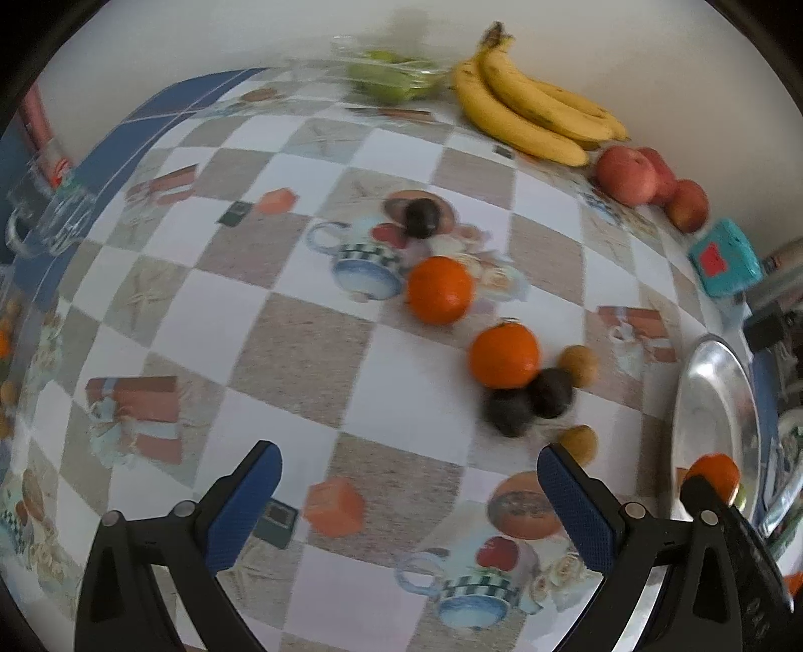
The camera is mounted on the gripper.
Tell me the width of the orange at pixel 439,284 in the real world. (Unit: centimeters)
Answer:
Roughly 3.4 cm
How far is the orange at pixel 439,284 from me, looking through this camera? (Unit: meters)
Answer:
Roughly 0.151 m
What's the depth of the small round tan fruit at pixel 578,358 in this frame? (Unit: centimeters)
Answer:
Roughly 15.8 cm
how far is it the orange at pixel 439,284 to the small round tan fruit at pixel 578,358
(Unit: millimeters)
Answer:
Roughly 91 mm
